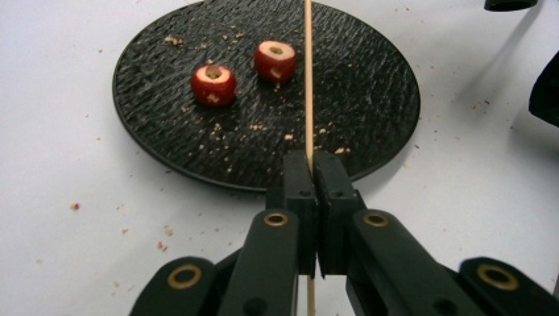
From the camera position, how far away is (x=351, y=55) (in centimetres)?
23.4

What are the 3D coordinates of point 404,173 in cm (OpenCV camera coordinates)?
(8.1, 1.0, 18.3)

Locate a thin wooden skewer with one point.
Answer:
(307, 79)

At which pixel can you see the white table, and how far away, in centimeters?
(59, 132), 18.2 centimeters

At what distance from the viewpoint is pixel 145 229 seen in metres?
0.148

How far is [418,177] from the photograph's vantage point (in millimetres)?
182

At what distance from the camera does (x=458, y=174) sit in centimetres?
18.6

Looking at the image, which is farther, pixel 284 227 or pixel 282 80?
pixel 282 80

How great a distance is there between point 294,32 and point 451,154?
16.1 centimetres

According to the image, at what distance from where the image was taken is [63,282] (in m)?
0.131

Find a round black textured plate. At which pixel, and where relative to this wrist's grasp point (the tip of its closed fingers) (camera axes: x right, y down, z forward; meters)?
(368,84), offset (0.057, -0.061, 0.101)

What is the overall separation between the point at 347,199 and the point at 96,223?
0.452 feet

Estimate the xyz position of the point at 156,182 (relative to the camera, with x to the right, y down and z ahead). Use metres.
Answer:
(-0.071, 0.014, 0.166)

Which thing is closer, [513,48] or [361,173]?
[361,173]

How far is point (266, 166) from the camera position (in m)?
0.158

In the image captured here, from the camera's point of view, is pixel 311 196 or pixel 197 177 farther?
pixel 197 177

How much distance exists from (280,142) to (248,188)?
0.148 ft

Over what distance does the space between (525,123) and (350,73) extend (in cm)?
14.3

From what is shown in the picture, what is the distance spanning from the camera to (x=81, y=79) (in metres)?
0.212

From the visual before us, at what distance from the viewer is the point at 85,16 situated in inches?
10.31
